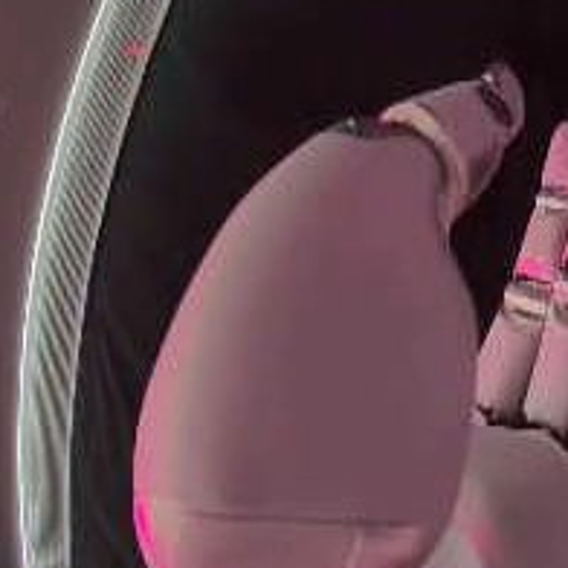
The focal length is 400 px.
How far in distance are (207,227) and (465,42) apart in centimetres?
65.8

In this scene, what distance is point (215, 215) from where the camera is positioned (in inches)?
37.14

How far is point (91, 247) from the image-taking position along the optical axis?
1.41 meters

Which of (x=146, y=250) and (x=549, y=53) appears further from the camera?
(x=146, y=250)

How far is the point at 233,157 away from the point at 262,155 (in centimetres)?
9.8

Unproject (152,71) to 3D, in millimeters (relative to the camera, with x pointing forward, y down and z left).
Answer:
(1308, -551, 489)

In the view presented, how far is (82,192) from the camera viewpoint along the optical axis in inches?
53.41

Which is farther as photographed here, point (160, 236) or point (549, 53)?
point (160, 236)

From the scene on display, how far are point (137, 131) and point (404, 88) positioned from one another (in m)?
0.98

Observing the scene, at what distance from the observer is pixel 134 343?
1154 mm

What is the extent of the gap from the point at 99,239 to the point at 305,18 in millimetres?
974

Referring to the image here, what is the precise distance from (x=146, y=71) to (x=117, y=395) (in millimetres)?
851

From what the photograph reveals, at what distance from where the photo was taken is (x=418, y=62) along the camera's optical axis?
0.62 m

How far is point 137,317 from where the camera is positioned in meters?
1.15

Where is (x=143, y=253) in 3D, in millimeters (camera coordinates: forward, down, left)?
(1165, -58, 411)

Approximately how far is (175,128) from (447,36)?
807 mm

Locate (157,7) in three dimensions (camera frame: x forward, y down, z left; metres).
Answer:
(1.301, -0.745, 0.506)

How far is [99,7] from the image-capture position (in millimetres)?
1218

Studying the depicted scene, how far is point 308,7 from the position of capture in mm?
820

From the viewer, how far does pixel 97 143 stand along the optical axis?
1337 mm

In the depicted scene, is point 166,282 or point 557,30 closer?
point 557,30
